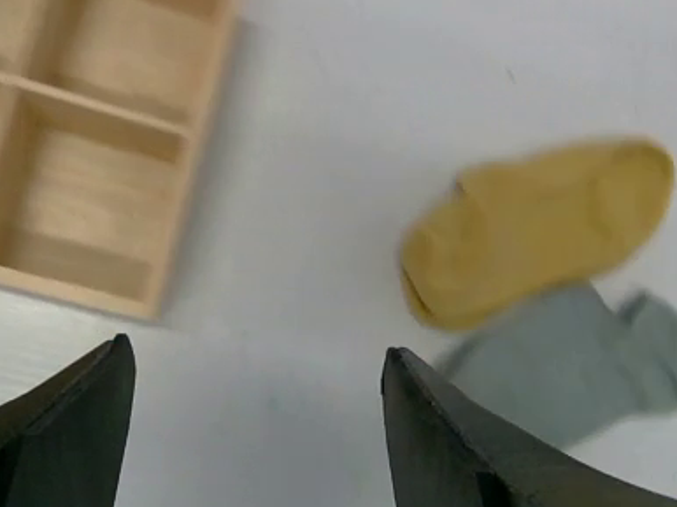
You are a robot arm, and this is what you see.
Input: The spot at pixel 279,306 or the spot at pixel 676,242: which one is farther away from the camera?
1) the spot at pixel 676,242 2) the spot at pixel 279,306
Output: 1)
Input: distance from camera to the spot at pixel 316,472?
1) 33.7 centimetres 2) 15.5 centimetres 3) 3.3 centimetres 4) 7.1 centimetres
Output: 1)
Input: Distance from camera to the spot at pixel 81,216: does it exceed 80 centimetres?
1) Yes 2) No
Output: 2)
